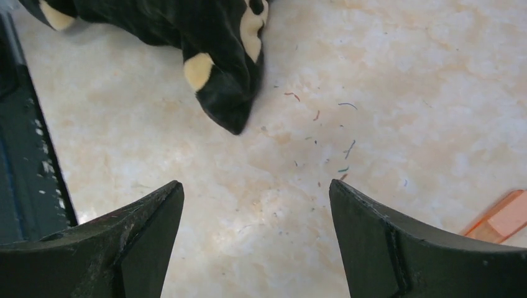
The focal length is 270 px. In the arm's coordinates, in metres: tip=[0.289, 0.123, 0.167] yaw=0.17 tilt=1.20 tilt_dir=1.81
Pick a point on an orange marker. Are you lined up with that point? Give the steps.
Orange marker: at (504, 220)
Going straight down, the gripper lands at: (283, 214)
Error right in the image ≈ 0.205 m
Error up in the image ≈ -0.011 m
Image right, in the arm's axes = (cos(yaw), sin(yaw)) = (cos(0.17), sin(0.17)) = (0.986, 0.169)
Image up, in the arm's axes = (-sin(yaw), cos(yaw)) = (-0.169, 0.986)
Move = error right · image right + error up · image up = 0.205 · (0.986, 0.169) + (-0.011) · (-0.169, 0.986) = (0.204, 0.024) m
New position = tip + move = (0.289, 0.123) + (0.204, 0.024) = (0.493, 0.147) m
Length of the move = √(0.204² + 0.024²) = 0.205 m
Lined up (within 0.02 m)? 0.205 ≥ 0.02, so no
